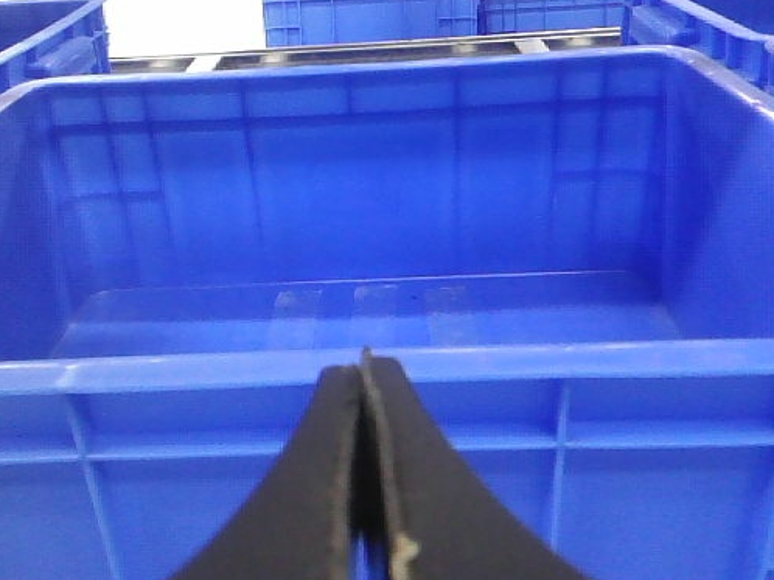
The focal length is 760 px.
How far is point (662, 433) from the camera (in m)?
0.216
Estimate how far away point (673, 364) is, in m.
0.203
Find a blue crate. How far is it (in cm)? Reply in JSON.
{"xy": [411, 6], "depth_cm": 149.4}
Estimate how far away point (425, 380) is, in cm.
20.6
